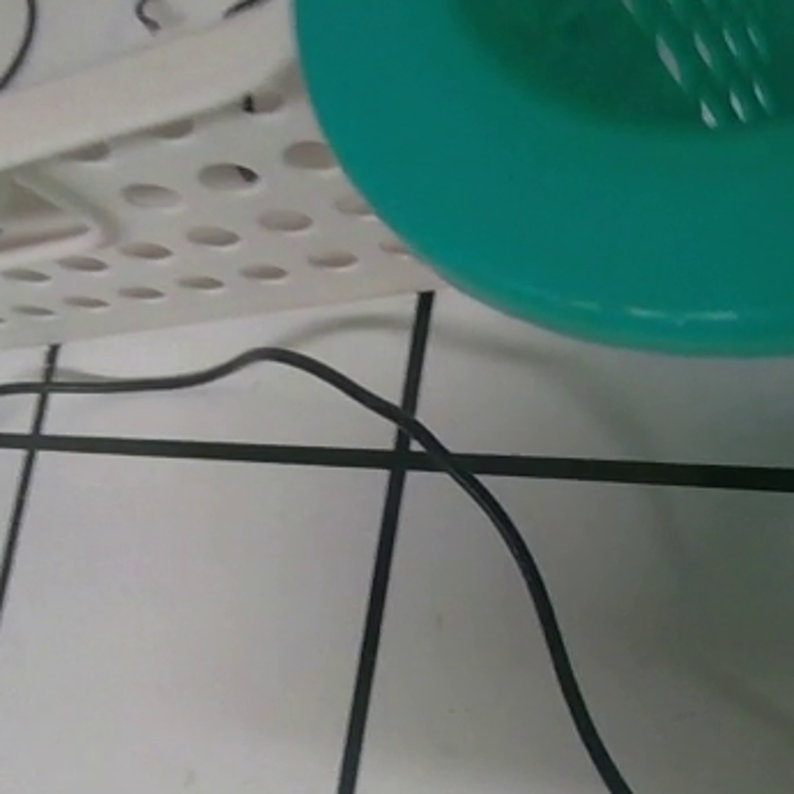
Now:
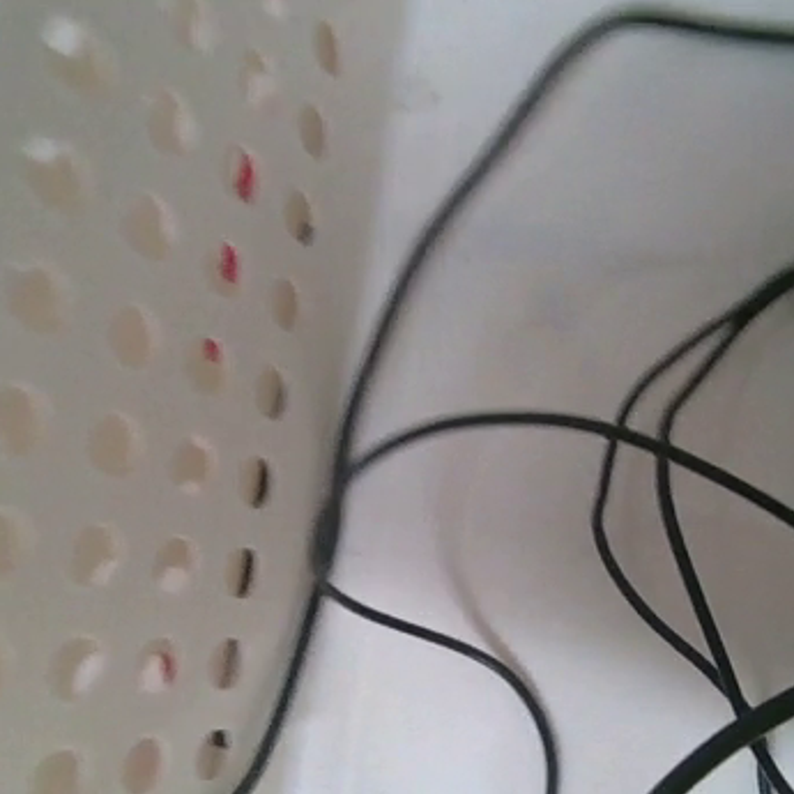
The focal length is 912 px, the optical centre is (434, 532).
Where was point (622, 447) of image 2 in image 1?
out of view
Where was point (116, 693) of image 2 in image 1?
out of view
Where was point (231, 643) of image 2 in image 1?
out of view
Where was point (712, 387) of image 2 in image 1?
out of view
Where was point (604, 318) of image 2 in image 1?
out of view
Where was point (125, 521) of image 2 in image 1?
out of view
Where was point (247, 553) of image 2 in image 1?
out of view
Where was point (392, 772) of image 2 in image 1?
out of view
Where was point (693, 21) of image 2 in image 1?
out of view
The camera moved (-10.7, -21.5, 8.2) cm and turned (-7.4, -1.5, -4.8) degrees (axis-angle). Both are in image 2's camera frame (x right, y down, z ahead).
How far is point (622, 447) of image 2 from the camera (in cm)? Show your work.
Same point in image 1: out of view, so can't triangulate
Estimated depth ≈ 14.6 cm
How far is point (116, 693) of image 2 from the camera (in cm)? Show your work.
Same point in image 1: out of view, so can't triangulate
Estimated depth ≈ 12.8 cm
